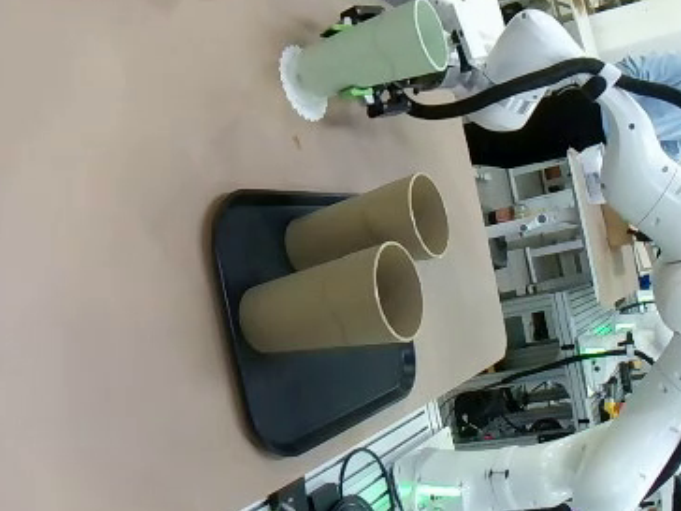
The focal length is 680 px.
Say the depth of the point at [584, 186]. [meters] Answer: It's about 2.380 meters away.
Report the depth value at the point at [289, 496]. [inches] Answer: Roughly 32.8 inches from the viewpoint.
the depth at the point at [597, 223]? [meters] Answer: 2.460 meters, roughly.
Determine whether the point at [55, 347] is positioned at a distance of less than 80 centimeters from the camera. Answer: Yes
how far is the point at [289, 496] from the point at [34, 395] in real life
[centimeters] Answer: The distance is about 47.4 centimeters.
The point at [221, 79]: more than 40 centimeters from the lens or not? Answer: Yes
